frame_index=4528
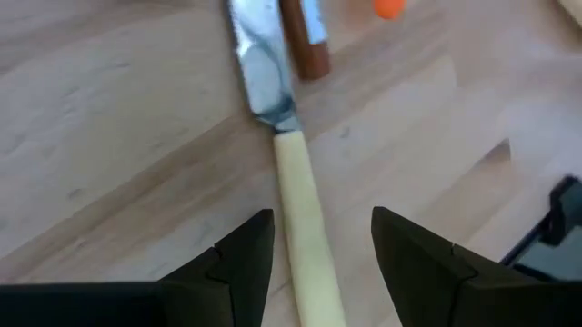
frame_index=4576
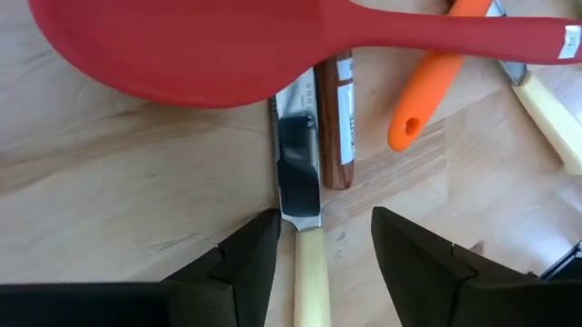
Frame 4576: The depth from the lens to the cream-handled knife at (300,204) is 0.084m.
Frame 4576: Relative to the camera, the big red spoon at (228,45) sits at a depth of 0.065m.
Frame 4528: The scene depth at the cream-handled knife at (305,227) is 0.113m.
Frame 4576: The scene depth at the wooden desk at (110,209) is 0.071m.
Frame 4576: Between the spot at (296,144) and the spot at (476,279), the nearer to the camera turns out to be the spot at (476,279).
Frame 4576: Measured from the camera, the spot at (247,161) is 0.077m away.
